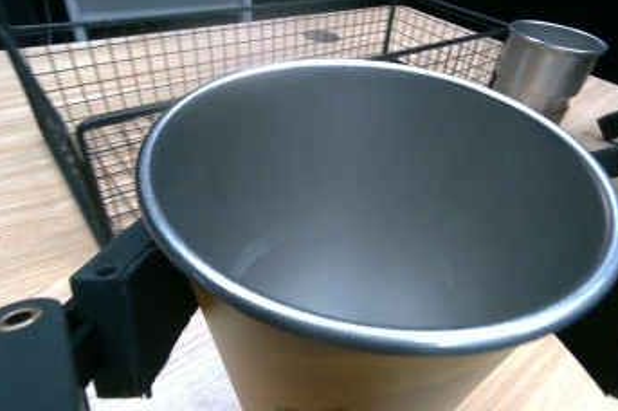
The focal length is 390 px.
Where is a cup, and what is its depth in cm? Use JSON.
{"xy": [552, 53], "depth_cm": 30.1}
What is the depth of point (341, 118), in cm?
10.6
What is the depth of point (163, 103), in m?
0.177
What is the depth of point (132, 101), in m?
0.336
